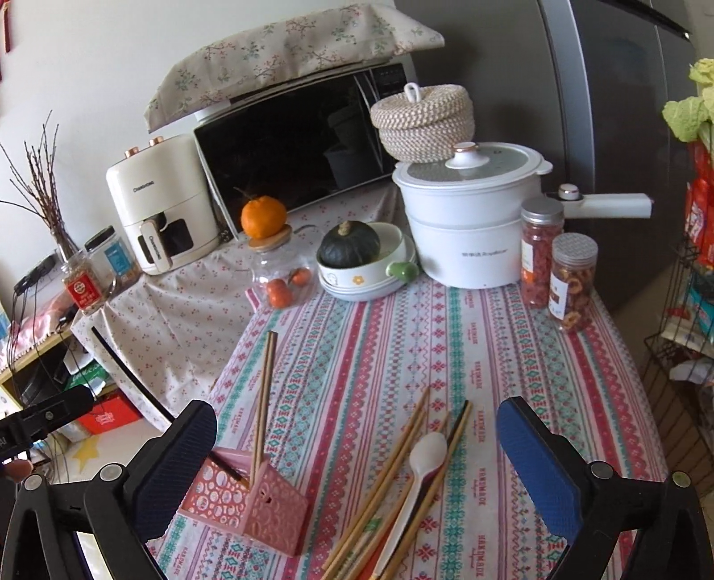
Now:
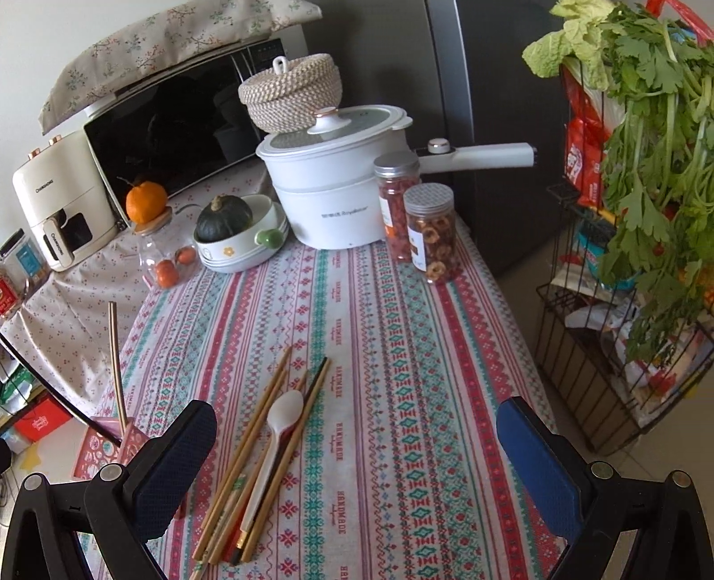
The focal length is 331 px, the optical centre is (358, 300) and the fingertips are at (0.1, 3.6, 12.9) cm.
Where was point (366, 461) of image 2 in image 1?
[508, 506]
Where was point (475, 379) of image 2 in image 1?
[608, 429]
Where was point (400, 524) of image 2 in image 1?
[535, 566]
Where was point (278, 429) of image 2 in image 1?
[421, 472]
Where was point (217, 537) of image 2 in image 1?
[341, 578]
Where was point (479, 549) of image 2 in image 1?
out of view
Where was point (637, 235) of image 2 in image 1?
out of view
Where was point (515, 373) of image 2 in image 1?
[641, 425]
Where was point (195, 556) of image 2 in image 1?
out of view
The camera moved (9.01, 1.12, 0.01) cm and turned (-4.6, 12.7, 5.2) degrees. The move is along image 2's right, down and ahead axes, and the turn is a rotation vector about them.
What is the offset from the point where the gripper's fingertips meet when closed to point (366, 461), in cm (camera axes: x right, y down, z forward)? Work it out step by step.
In image 1: (508, 506)
Lens distortion: too large to triangulate
Depth by eye ≈ 28.0 cm
Right of the camera ≈ 0.7 cm
Down from the camera ≈ 14.9 cm
Offset = (right, down, depth) - fingertips = (0.7, 14.9, 28.0) - (0.1, 3.6, 12.9) = (0.6, 11.3, 15.1) cm
Between the fingers? no
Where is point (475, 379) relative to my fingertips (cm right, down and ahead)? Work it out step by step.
In image 1: (608, 429)
Lens distortion: too large to triangulate
Depth by eye ≈ 31.5 cm
Right of the camera ≈ 11.9 cm
Down from the camera ≈ 8.0 cm
Offset = (right, down, depth) - fingertips = (11.9, 8.0, 31.5) - (0.1, 3.6, 12.9) = (11.8, 4.4, 18.6) cm
Between the fingers? no
